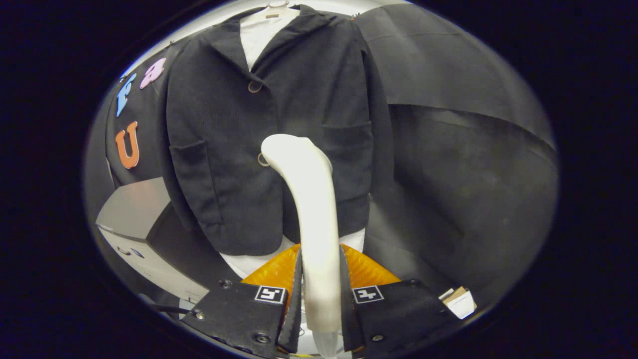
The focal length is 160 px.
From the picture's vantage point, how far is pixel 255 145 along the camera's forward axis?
0.189 meters

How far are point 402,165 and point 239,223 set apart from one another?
52.1 cm

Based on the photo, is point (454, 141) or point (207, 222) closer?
point (207, 222)

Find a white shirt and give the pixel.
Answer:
(259, 30)

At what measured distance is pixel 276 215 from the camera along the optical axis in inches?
8.66

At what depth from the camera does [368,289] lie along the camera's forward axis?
2.56 inches

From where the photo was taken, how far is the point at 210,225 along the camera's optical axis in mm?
207

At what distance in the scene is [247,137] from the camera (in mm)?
184

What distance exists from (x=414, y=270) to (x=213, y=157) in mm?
860

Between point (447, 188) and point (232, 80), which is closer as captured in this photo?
point (232, 80)

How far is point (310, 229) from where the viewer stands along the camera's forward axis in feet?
0.394

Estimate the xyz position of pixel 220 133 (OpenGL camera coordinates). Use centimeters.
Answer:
(-13.6, 7.2, -17.0)

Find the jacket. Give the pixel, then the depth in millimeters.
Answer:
(279, 129), 189 millimeters

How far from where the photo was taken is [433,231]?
45.5 cm

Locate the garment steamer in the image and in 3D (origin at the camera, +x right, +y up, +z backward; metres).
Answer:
(311, 199), at (-0.010, -0.017, -0.129)

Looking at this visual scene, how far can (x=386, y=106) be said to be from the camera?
9.21 inches

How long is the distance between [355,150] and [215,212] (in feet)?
0.796

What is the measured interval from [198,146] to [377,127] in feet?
0.923

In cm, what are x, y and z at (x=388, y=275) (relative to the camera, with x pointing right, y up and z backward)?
(4.3, -7.2, -8.2)

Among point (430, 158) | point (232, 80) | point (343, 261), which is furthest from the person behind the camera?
point (430, 158)
